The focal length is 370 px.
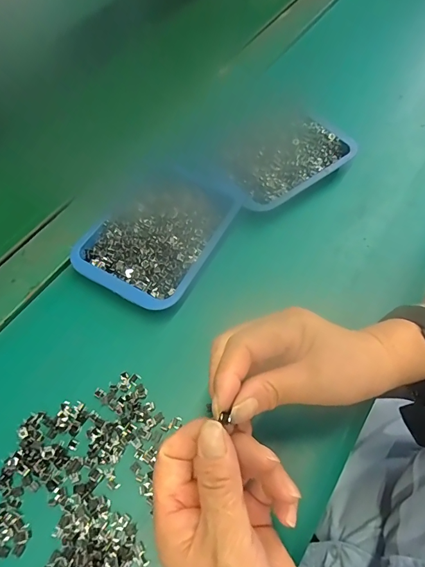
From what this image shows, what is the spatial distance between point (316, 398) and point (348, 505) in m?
0.218

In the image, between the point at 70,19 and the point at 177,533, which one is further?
the point at 70,19

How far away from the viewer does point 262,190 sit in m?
0.390

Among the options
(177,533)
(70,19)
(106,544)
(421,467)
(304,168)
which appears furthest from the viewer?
(70,19)

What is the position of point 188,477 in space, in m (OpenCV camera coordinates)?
(-0.013, 0.107, 0.207)

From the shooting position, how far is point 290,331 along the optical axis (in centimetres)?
22.5

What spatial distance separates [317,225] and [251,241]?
75 mm

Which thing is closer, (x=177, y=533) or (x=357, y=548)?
(x=177, y=533)

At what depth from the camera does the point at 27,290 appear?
0.353 meters

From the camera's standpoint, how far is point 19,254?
37.4 cm

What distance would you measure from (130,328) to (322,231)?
0.218m

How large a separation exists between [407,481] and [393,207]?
0.267m

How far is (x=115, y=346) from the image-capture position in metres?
0.361

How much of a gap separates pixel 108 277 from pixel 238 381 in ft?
0.594

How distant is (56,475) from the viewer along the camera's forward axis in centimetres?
27.9

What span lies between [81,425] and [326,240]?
0.928ft

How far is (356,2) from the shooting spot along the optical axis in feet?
2.077

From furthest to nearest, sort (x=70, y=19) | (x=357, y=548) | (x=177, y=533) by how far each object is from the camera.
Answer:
(x=70, y=19)
(x=357, y=548)
(x=177, y=533)

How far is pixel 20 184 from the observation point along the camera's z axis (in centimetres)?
54.2

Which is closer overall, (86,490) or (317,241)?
(86,490)

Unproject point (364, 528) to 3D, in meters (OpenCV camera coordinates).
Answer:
(0.137, 0.221, 0.339)

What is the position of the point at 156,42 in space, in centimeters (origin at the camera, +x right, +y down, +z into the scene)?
(-14.7, -63.6, 99.1)

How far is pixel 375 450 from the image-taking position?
1.369ft
